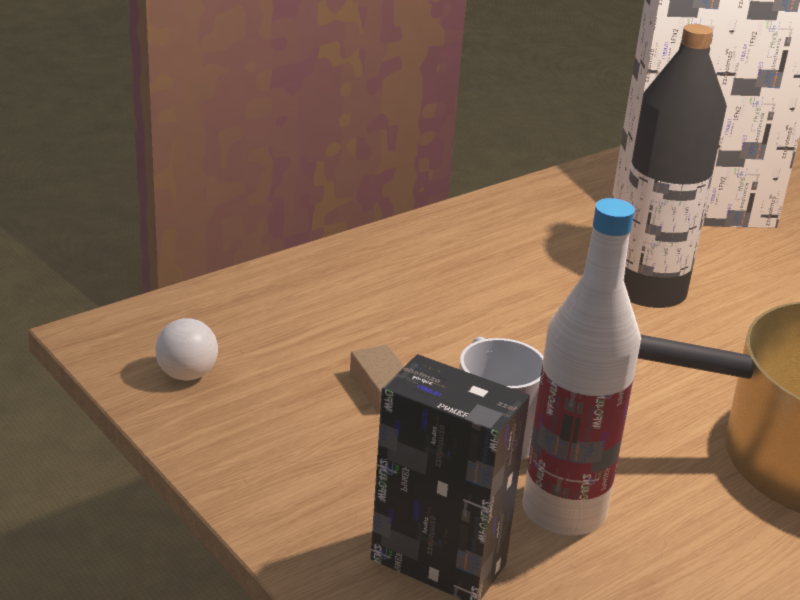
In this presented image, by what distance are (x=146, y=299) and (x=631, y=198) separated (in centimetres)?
53.9

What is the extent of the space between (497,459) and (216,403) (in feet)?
1.243

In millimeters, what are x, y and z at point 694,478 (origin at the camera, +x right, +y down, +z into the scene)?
(273, 165, 1198)

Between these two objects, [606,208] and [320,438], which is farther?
[320,438]

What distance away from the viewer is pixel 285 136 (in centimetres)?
234.8

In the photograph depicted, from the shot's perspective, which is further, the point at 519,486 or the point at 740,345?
the point at 740,345

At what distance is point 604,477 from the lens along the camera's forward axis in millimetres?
1096

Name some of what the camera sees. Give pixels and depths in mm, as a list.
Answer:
- bottle (585, 387): 1039 mm

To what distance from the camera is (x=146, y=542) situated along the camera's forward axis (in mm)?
1984

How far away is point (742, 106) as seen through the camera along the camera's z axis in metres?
1.542

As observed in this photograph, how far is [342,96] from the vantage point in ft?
7.839

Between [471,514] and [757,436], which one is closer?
[471,514]

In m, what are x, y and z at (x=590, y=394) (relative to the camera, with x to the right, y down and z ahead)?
(0.154, 0.076, 1.042)

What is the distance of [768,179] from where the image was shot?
1.597 m

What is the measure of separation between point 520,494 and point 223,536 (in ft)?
0.880

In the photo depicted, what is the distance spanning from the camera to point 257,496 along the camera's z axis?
1139 mm

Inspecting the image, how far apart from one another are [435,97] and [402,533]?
63.23 inches

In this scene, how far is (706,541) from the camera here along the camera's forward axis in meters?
1.125
